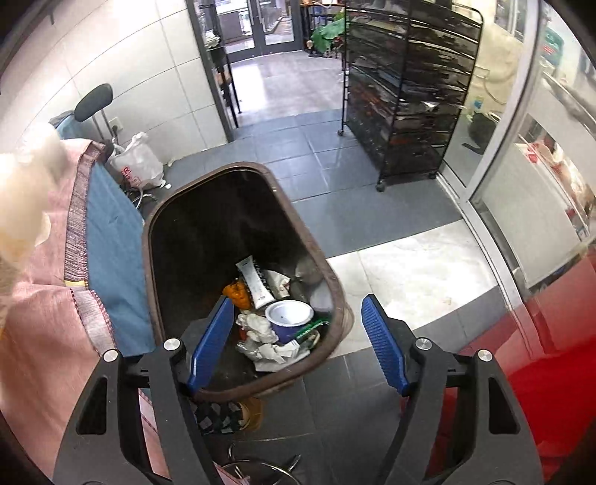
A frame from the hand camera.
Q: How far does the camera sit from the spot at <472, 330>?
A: 610 millimetres
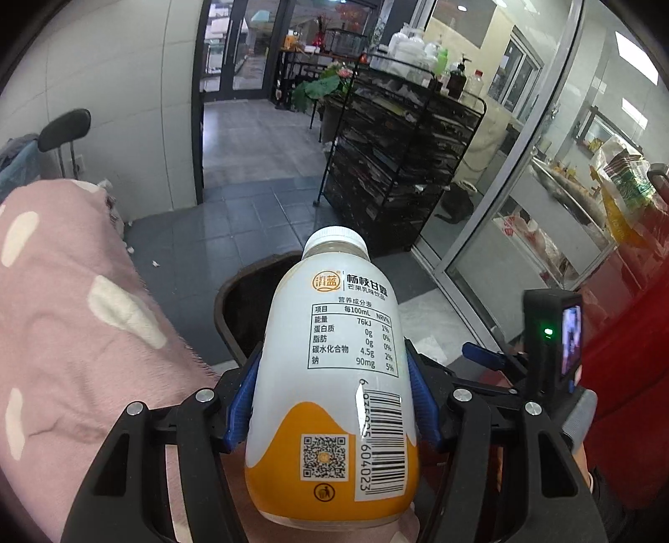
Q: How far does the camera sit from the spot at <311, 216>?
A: 1344 millimetres
